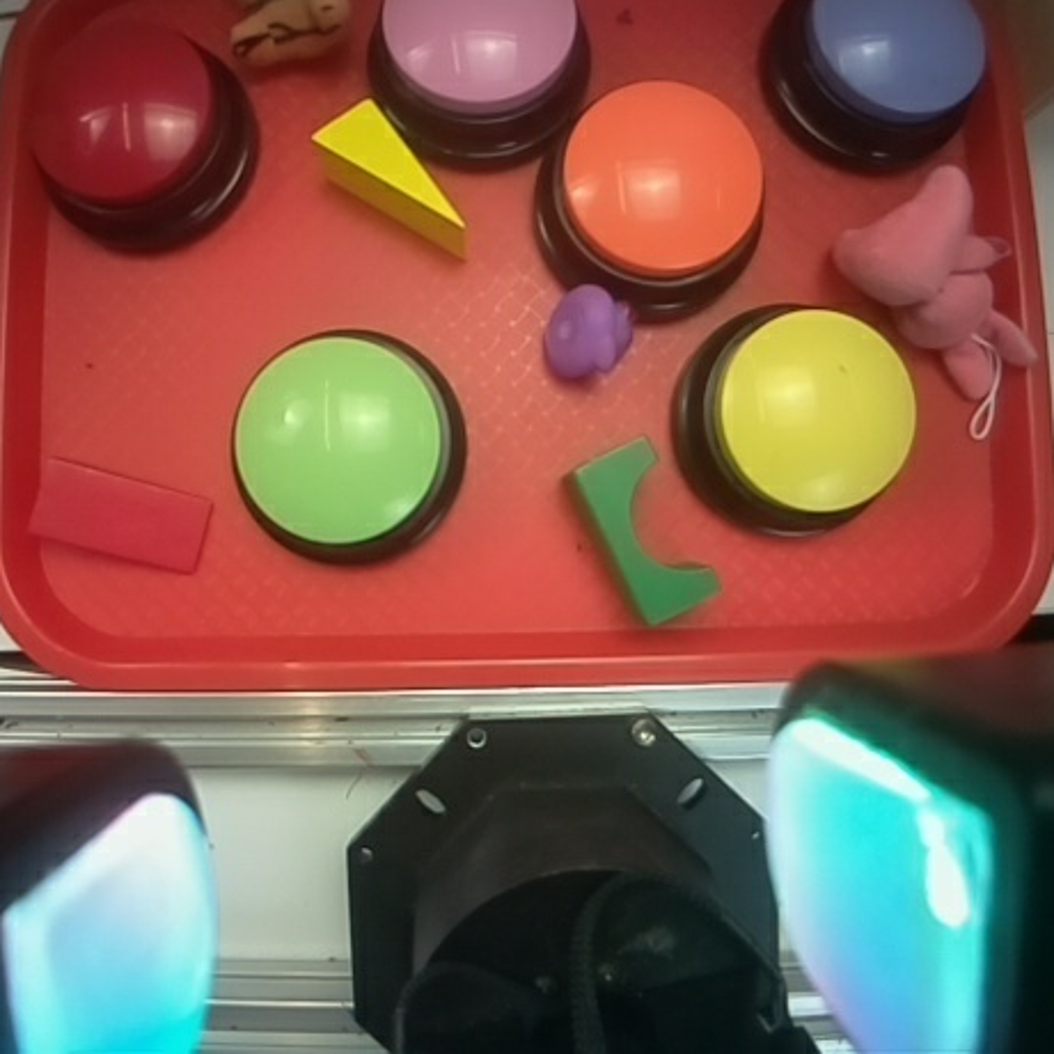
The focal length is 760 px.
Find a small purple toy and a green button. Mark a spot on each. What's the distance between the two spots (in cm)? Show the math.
Small purple toy: pixel (587, 328), depth: about 26.1 cm
Green button: pixel (342, 438), depth: about 25.1 cm
Offset across the image: about 9.1 cm
Depth offset = 26.1 - 25.1 = 1.0 cm
Straight-line distance = sqrt(offset across the image^2 + depth offset^2) = sqrt(9.1^2 + 1.0^2) = 9.2 cm
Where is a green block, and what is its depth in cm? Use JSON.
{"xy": [617, 532], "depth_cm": 25.9}
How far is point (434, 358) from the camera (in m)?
0.287
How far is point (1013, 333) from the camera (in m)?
0.267
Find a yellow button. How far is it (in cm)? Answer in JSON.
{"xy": [812, 411], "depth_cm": 25.1}
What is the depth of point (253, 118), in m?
0.283
